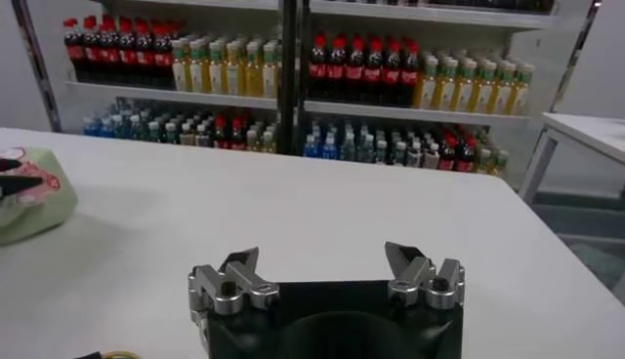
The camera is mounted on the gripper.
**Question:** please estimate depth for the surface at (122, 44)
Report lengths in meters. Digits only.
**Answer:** 1.240

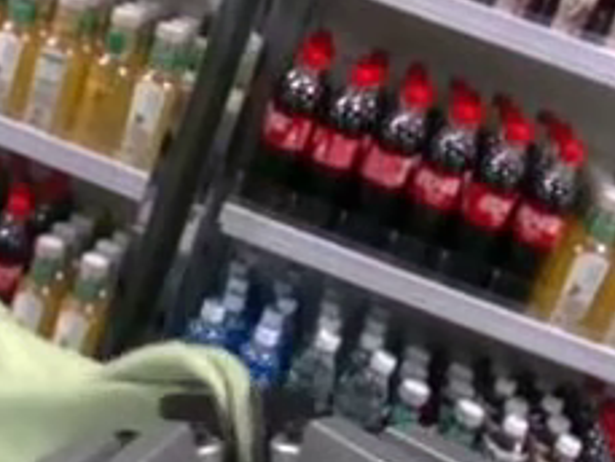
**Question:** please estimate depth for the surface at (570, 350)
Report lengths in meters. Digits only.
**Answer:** 1.183

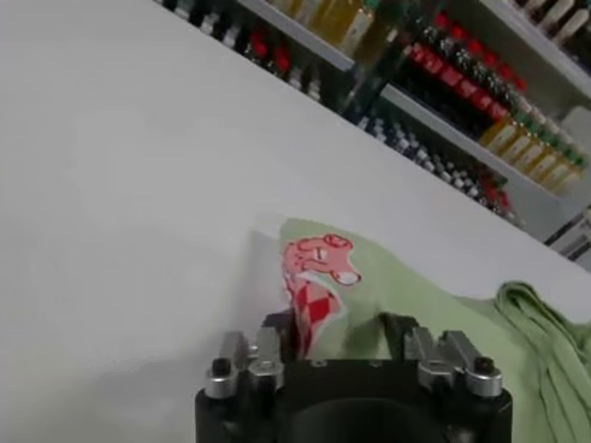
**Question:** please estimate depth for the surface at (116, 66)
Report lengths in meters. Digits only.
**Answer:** 0.319

